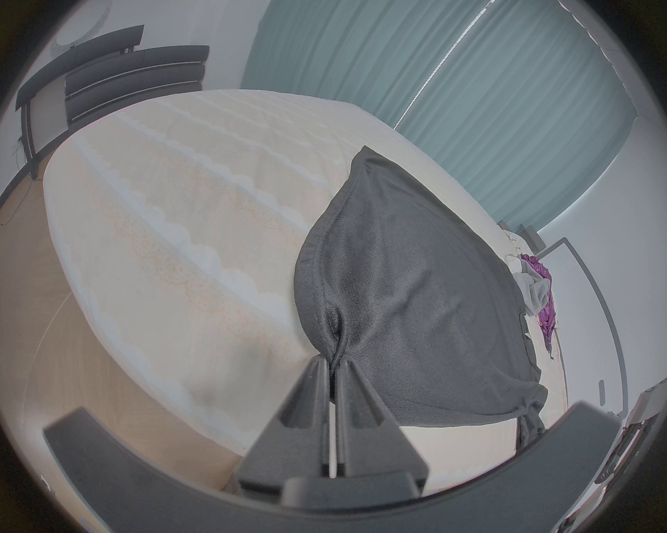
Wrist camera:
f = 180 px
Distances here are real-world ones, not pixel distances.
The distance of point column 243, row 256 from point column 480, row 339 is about 287 mm.
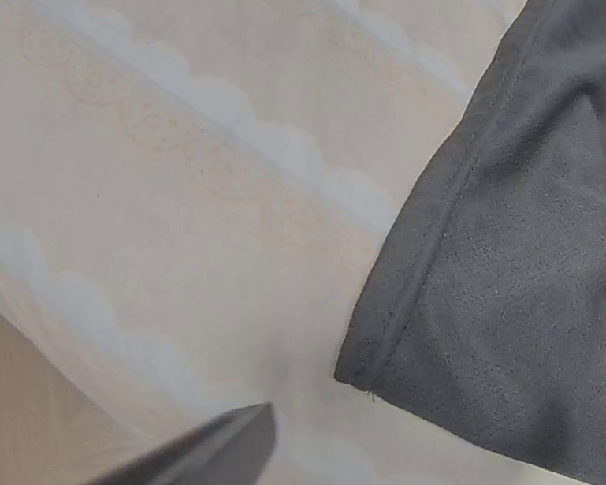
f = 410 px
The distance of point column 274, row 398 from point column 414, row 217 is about 73 mm.
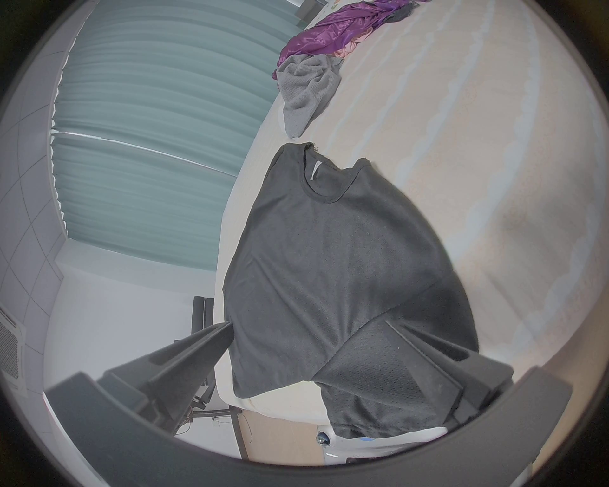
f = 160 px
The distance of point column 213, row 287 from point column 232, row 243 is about 2094 mm.
